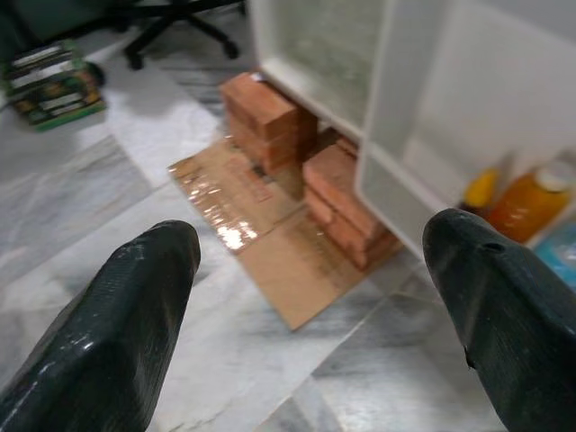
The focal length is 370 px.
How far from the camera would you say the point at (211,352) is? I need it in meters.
0.773 m.
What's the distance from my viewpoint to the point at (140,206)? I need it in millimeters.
999 mm.
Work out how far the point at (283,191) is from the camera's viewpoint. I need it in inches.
39.2 in.
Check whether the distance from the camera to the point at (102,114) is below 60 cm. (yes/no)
No.
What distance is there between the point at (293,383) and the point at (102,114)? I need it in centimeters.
105.9 cm.
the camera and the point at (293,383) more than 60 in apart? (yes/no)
No.
